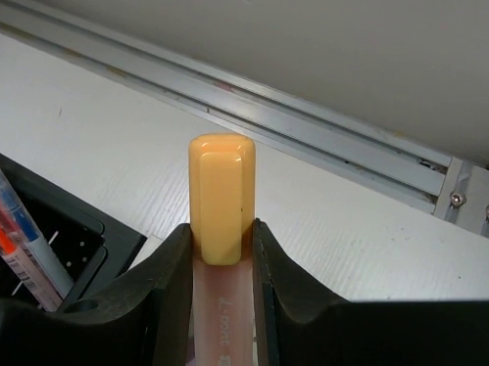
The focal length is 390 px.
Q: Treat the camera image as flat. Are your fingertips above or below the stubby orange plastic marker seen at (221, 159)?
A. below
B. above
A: A
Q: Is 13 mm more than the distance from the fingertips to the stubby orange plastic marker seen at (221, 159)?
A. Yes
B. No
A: B
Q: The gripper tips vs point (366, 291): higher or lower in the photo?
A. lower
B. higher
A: B
